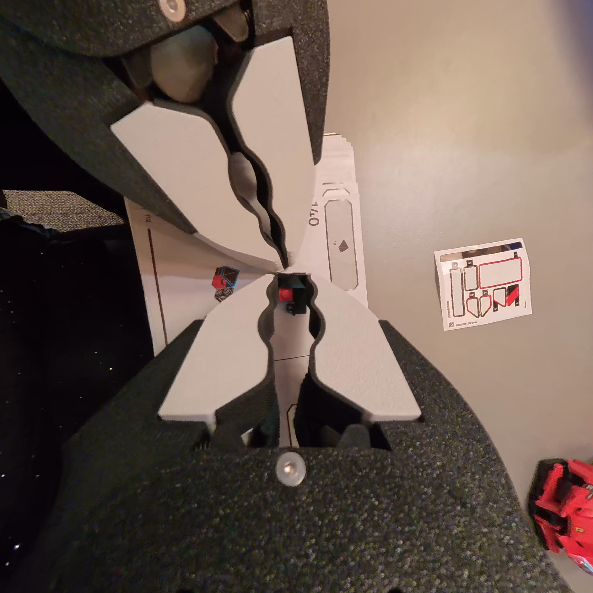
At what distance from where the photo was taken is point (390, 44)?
15.4 cm

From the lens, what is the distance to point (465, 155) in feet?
0.54

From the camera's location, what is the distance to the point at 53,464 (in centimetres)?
16.3

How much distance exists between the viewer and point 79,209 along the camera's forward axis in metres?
0.78

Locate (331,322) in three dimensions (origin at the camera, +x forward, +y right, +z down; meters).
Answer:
(0.094, 0.013, 0.010)

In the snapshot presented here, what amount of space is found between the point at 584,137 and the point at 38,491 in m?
0.42

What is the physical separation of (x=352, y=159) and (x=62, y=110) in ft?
0.44

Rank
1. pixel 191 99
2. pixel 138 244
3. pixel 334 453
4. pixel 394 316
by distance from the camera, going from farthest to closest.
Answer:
pixel 394 316
pixel 138 244
pixel 191 99
pixel 334 453

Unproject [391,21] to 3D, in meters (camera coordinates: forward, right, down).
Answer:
(0.153, 0.057, -0.167)

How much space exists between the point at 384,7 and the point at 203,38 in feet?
0.46

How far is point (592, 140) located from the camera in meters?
0.17

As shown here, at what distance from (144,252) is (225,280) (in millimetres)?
47

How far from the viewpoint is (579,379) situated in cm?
18.3

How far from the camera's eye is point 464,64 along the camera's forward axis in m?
0.16

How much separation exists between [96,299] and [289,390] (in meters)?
0.17

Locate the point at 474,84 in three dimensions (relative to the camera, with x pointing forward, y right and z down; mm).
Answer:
(161, 113, -136)

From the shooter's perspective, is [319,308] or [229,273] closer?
[319,308]

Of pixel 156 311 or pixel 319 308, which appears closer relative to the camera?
pixel 319 308

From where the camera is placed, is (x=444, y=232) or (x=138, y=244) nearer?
(x=138, y=244)

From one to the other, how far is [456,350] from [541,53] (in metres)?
0.20

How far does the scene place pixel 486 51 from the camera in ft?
0.53

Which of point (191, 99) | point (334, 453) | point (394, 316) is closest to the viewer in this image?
point (334, 453)

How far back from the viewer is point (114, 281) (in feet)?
0.70
